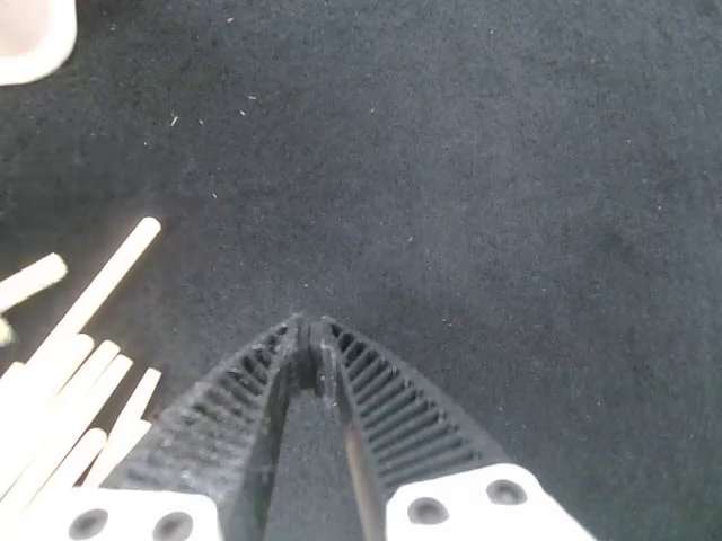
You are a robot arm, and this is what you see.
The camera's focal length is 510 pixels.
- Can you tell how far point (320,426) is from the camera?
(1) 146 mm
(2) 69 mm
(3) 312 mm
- (1)
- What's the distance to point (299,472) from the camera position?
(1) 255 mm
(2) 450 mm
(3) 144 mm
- (3)
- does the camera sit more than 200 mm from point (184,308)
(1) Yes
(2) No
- (2)
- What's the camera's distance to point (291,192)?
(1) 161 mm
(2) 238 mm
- (1)
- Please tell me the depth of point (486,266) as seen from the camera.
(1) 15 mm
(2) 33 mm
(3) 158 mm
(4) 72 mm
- (3)
